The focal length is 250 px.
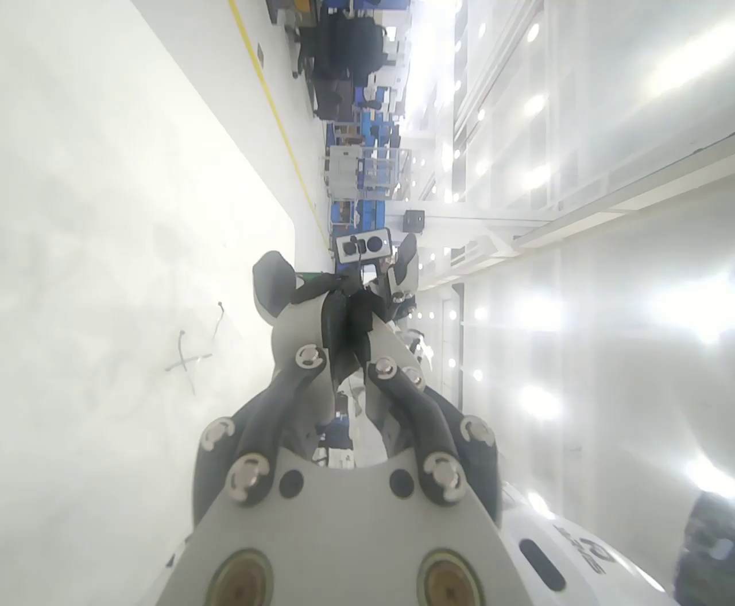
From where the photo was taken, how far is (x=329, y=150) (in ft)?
15.800

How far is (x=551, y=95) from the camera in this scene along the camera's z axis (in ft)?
14.019

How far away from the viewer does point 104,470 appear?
9.24 inches

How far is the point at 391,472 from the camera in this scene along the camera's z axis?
62mm

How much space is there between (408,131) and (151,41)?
6627mm

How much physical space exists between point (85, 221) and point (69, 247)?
0.025 m

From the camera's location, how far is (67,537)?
0.204m

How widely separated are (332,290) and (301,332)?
0.030m

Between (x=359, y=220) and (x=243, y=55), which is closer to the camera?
(x=243, y=55)

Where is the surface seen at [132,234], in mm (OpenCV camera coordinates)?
(-217, -65, 253)

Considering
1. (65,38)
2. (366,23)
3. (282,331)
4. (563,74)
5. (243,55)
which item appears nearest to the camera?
(282,331)

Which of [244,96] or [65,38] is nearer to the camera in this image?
[65,38]

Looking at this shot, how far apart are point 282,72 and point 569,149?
446.3 centimetres

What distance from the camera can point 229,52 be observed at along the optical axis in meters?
1.563

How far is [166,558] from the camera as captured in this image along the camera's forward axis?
0.314 meters

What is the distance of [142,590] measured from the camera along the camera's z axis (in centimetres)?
27.7

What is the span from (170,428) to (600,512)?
220.95 inches

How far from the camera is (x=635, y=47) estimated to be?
3340mm

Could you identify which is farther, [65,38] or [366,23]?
[366,23]

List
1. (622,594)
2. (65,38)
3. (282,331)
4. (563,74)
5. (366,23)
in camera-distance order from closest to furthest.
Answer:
(282,331) → (65,38) → (622,594) → (366,23) → (563,74)

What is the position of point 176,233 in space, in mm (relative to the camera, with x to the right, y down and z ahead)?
(-216, -83, 312)

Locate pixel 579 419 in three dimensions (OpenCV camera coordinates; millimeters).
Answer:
(3437, 1804, 3896)
